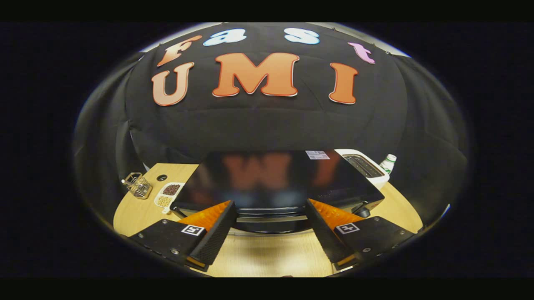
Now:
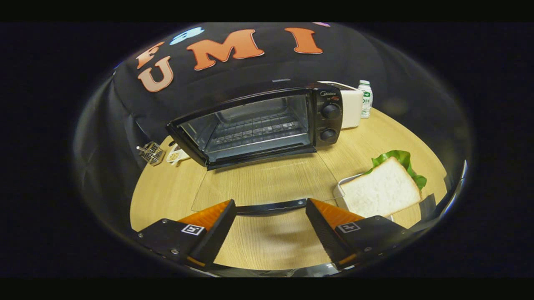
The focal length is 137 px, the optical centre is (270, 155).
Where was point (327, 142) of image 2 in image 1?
hidden
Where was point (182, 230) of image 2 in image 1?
on the gripper
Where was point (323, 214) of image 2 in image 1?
on the gripper
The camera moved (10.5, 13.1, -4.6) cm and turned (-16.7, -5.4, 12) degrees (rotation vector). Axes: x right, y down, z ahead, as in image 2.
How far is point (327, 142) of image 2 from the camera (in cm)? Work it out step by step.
Same point in image 1: hidden, so can't triangulate
Depth ≈ 32.1 cm
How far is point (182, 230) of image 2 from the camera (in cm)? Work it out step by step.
Same point in image 1: it moves with the camera, so can't triangulate
Depth ≈ 6.7 cm
